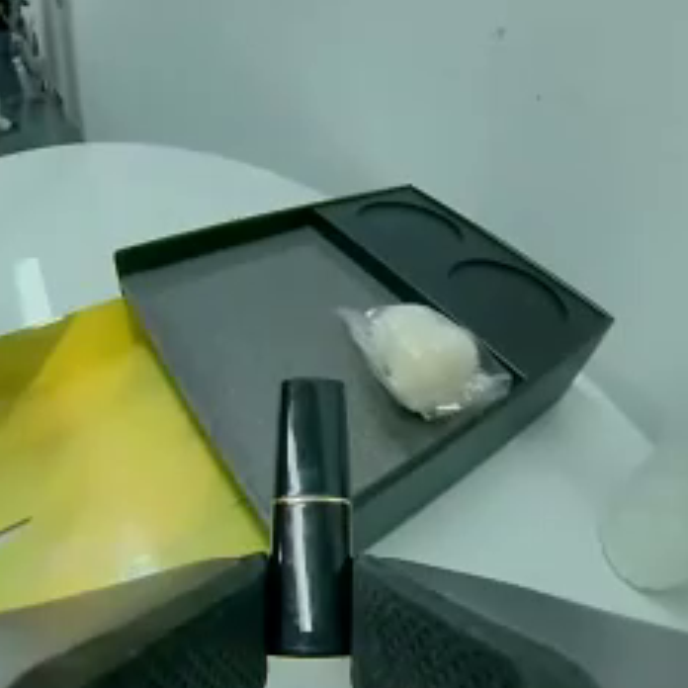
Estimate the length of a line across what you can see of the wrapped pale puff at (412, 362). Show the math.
Physical span ≈ 4.2 cm
Endpoints: (386, 387), (456, 323)
Apparent span = √((456 - 386)² + (387 - 323)²) = 95 px
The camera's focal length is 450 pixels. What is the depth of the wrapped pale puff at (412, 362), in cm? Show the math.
Depth = focal length · physical span / apparent span = 450 · 4.2 / 95 = 19.9 cm
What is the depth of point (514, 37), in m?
0.307
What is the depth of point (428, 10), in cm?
36.3
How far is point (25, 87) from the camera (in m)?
2.712
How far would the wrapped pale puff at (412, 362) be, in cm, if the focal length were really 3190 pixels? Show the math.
Depth = focal length · physical span / apparent span = 3190 · 4.2 / 95 = 141.0 cm
